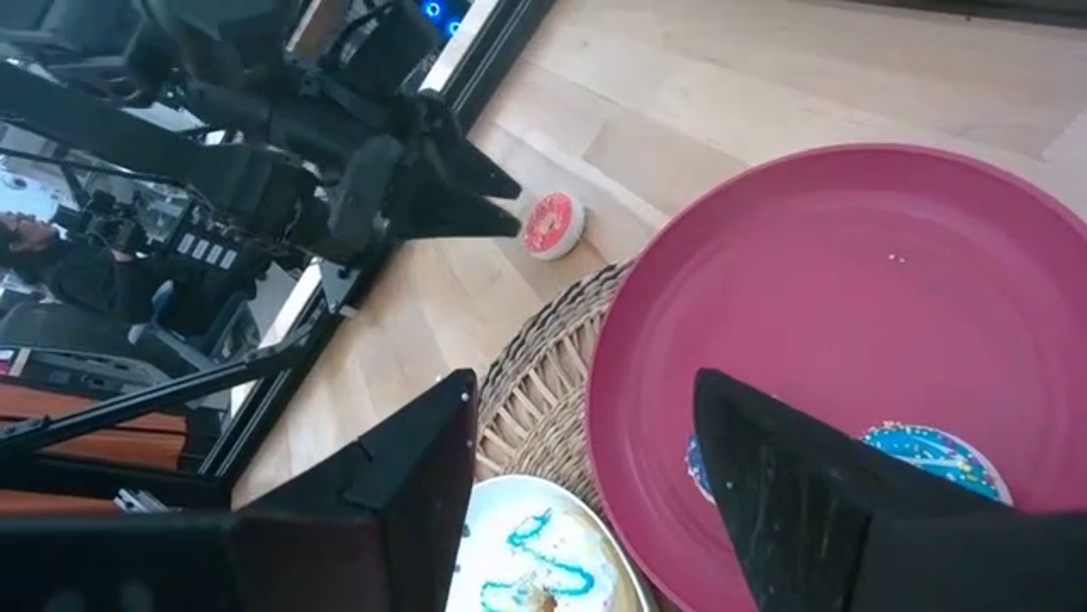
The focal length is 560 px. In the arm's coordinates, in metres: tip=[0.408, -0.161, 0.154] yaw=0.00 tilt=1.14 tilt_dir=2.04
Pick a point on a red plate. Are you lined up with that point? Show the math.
Red plate: pixel (848, 288)
Where the gripper would land if lowered vertically: (862, 521)
Gap right in the picture ≈ 0.022 m (measured parallel to the ground, though from here the point appears left of the landing spot)
Gap up in the picture ≈ 0.089 m
Picture right, in the arm's axes = (cos(yaw), sin(yaw)) = (cos(0.00), sin(0.00)) = (1.000, 0.000)
Picture up, in the arm's axes = (-sin(yaw), cos(yaw)) = (0.000, 1.000)
Move = gap right × picture right + gap up × picture up = 0.022 × (1.000, 0.000) + 0.089 × (0.000, 1.000) = (0.022, 0.089) m
Target = tip + move = (0.408, -0.161) + (0.022, 0.089) = (0.430, -0.072) m
Distance to move = √(0.022² + 0.089²) = 0.092 m
Lined up (within 0.02 m)? 0.092 ≥ 0.02, so no
